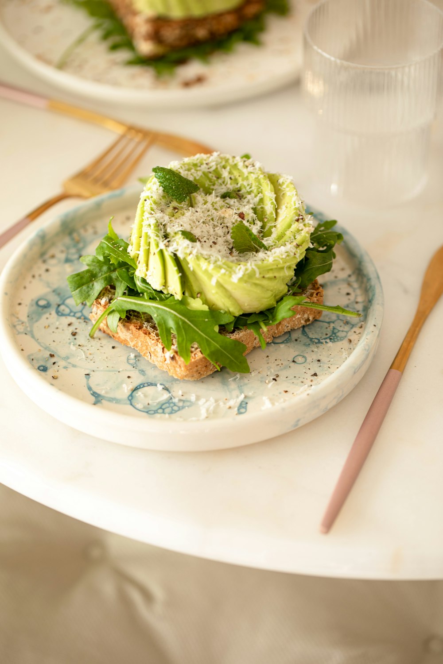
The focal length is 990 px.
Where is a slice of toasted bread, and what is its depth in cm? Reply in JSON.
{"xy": [199, 361], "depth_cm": 50.8}
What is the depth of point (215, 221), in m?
0.520
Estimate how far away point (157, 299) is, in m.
0.516
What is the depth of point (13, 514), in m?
0.649
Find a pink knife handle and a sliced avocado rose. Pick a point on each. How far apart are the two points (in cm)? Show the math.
Pink knife handle: at (361, 446), depth: about 49.2 cm
Sliced avocado rose: at (220, 233), depth: about 51.4 cm
Difference across the image: about 12.9 cm
Depth difference = 51.4 - 49.2 = 2.2 cm
Total distance = sqrt(difference across the image^2 + depth difference^2) = sqrt(12.9^2 + 2.2^2) = 13.1 cm
